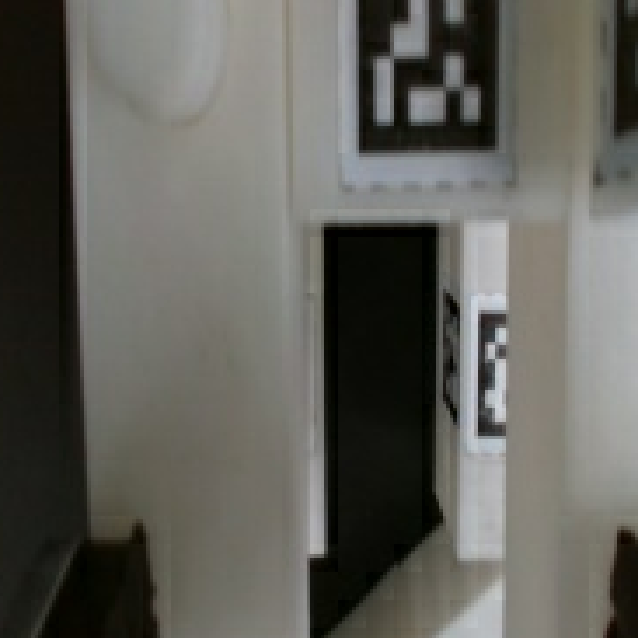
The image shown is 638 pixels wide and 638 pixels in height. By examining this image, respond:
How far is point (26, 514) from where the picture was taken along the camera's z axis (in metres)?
0.223

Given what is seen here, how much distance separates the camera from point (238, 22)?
73mm

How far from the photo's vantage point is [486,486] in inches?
5.52

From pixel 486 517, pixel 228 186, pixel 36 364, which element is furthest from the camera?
pixel 36 364

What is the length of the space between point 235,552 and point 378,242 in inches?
4.77

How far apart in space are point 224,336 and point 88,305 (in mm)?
19

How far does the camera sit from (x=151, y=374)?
78 millimetres

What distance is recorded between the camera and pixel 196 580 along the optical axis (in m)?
0.081

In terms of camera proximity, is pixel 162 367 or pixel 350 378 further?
pixel 350 378

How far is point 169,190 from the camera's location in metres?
0.075

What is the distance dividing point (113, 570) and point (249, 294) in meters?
0.027

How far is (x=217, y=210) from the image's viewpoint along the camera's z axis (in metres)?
0.075

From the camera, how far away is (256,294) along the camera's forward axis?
77 mm

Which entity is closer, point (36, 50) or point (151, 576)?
point (151, 576)

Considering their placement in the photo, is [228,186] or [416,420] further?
[416,420]

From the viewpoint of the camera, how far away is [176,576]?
81 mm

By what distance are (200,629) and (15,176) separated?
151mm

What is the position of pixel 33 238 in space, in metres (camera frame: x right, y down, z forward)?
(-0.100, -0.016, 0.198)

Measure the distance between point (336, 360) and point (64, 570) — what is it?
0.133 metres

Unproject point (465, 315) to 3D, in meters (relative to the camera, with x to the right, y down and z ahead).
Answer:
(0.037, 0.000, 0.139)

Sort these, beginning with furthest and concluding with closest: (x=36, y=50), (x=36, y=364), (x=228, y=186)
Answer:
1. (x=36, y=364)
2. (x=36, y=50)
3. (x=228, y=186)

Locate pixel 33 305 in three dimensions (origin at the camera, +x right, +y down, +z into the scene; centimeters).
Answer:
(-10.2, -0.3, 20.3)

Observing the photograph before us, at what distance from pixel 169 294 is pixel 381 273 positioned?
12.4 cm
